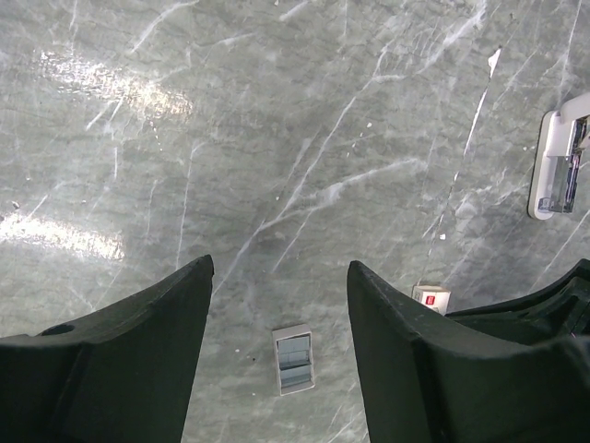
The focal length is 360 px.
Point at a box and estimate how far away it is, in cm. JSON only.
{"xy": [435, 297], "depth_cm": 32.9}
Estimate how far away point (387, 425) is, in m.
0.087
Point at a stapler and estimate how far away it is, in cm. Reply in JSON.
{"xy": [564, 138], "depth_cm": 33.0}
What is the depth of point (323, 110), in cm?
27.5
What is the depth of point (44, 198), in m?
0.227
